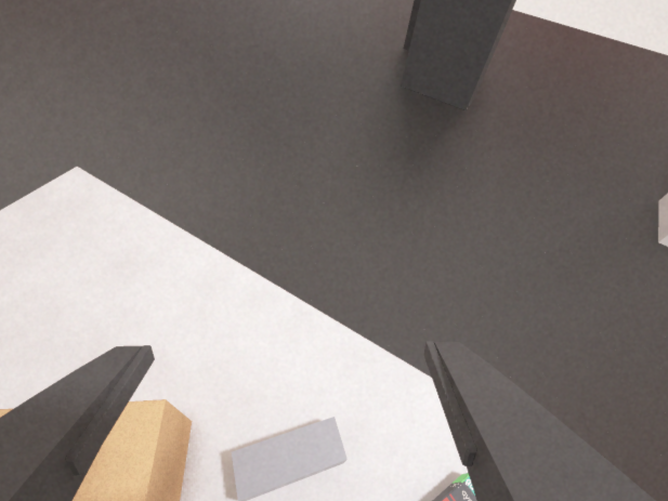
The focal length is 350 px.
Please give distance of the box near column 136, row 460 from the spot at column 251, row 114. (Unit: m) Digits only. 2.11
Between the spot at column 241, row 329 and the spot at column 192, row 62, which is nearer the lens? spot at column 241, row 329
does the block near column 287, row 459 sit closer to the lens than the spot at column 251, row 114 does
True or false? True
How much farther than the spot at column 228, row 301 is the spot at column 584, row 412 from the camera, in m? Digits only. 0.78
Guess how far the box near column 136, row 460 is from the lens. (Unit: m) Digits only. 0.25
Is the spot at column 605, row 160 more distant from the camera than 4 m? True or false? False
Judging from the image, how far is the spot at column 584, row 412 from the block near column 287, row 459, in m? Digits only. 1.34
